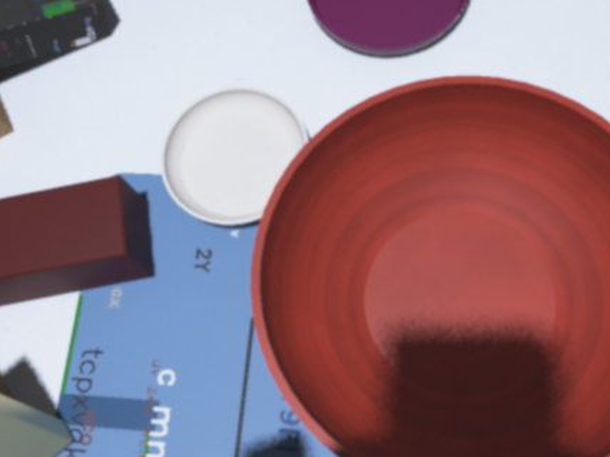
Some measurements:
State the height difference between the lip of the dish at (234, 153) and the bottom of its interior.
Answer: About 9 millimetres
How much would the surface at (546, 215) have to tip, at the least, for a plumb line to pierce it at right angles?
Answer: About 32 degrees
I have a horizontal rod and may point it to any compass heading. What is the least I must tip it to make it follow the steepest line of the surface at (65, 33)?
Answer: About 90 degrees
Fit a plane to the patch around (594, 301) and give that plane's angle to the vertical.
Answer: About 54 degrees
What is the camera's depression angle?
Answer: About 69 degrees
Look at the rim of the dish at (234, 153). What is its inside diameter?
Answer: About 71 millimetres
